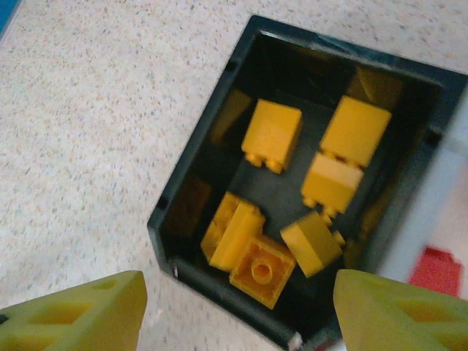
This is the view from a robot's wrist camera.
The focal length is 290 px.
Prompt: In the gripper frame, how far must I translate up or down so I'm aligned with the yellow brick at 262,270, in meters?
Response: Down by 0.063 meters.

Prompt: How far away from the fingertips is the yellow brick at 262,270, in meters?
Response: 0.096 meters.

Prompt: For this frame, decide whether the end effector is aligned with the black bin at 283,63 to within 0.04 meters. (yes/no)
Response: No.

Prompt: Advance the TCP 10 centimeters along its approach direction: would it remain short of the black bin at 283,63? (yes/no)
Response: Yes.

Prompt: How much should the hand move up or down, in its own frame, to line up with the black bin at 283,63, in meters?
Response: Up by 0.057 meters.

